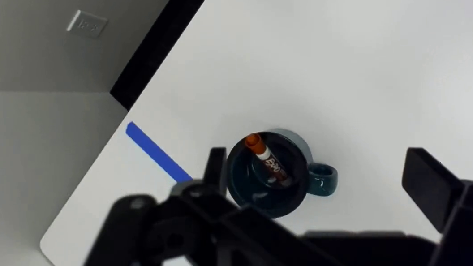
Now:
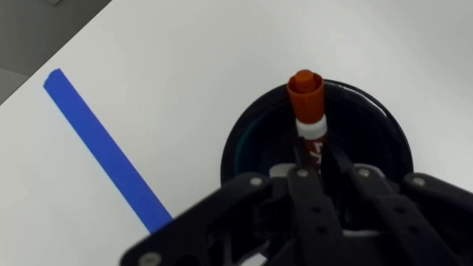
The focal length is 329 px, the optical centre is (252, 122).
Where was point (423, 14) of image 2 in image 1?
[329, 64]
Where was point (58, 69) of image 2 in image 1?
[131, 122]
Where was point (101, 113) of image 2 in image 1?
[161, 144]
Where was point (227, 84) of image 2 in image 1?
[226, 119]
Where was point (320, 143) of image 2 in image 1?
[269, 160]
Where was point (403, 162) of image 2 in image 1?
[304, 163]
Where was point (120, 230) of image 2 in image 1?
hidden
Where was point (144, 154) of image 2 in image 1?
[188, 163]
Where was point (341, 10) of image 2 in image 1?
[283, 67]
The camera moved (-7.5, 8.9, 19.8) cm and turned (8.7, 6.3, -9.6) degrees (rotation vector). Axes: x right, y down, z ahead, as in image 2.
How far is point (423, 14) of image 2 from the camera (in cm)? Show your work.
In image 1: (329, 64)
Lens distortion: small
With the camera's turn undone = (329, 64) rotated by (-8.7, -6.3, 9.6) degrees = (295, 125)
Disparity in x = 295 − 423 = -128 px
Pixels from centre = 295 − 252 = 43 px
Depth = (focal length × move right − pixels from centre × move ahead) / disparity = (329 × (-7.5) − 43 × 19.8) / (-128) = (-2467.5 − 851.4) / (-128) = -3318.9 / (-128) = 25.9 cm
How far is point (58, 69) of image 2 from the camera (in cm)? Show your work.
In image 1: (131, 122)
Lens distortion: small
With the camera's turn undone = (131, 122) rotated by (-8.7, -6.3, 9.6) degrees = (85, 149)
Disparity in y = 149 − 69 = 80 px
Pixels from centre = 149 − 122 = 27 px
Depth = (focal length × move down − pixels from centre × move ahead) / disparity = (329 × 8.9 − 27 × 19.8) / 80 = (2928.1 − 534.6) / 80 = 2393.5 / 80 = 29.9 cm
